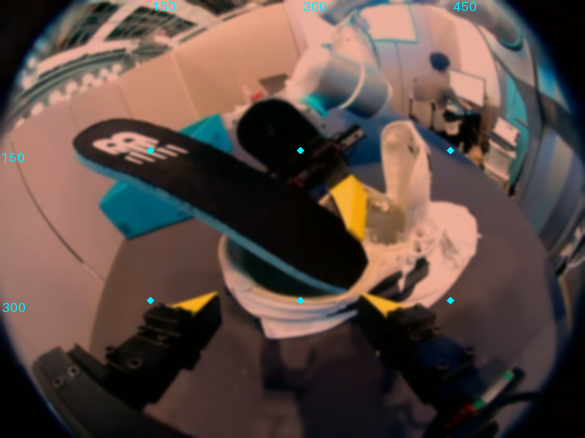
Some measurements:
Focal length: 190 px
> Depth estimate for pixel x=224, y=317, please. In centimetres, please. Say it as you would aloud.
Twenty-one centimetres.
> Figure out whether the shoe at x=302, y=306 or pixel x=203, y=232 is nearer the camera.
The shoe at x=302, y=306.
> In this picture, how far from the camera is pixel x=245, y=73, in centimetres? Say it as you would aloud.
One hundred sixty-seven centimetres.
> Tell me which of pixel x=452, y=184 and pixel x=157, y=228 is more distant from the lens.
Pixel x=157, y=228.
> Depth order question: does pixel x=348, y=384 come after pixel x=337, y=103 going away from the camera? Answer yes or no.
No.
